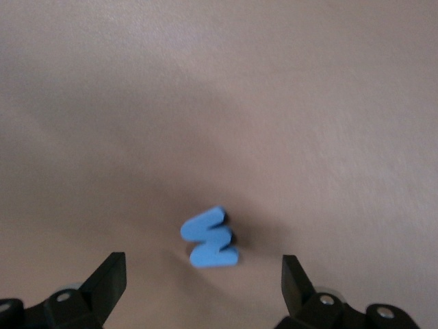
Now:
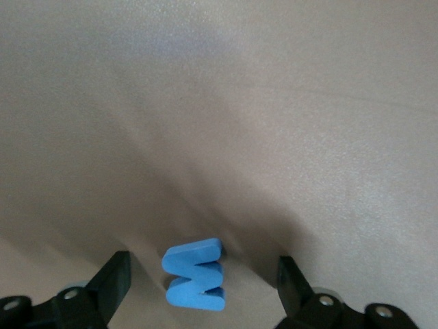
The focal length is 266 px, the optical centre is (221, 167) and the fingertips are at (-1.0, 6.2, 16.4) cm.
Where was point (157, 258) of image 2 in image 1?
[177, 231]
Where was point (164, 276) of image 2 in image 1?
[185, 245]
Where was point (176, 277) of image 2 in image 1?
[195, 243]
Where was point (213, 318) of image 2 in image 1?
[231, 272]
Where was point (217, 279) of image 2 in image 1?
[227, 237]
